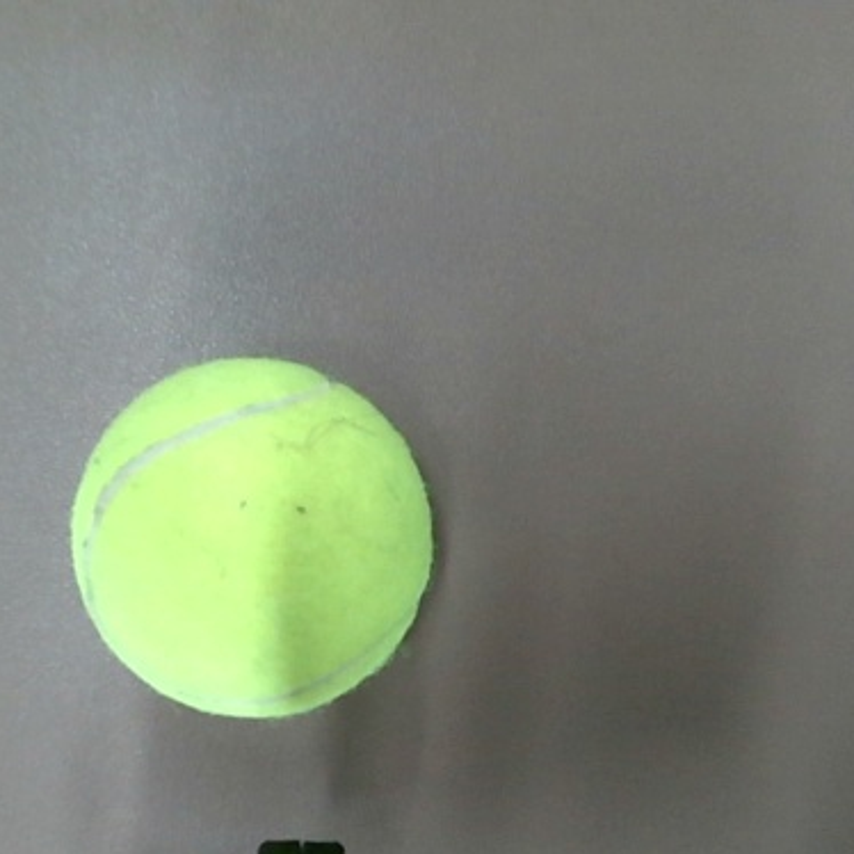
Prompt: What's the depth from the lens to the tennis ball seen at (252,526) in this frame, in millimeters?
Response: 141

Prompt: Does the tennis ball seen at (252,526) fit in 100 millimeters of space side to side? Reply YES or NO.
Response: YES.

